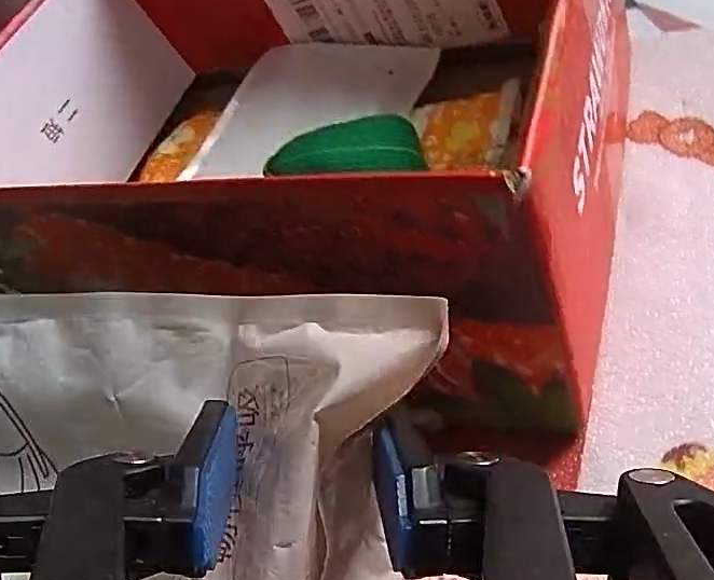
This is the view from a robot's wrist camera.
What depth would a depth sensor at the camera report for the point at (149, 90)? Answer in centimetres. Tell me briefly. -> Estimated at 47.8 cm.
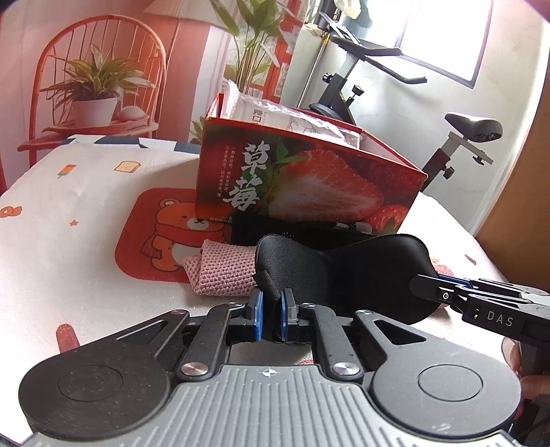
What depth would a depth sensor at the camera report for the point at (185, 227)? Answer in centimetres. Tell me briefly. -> Estimated at 29.8 cm.
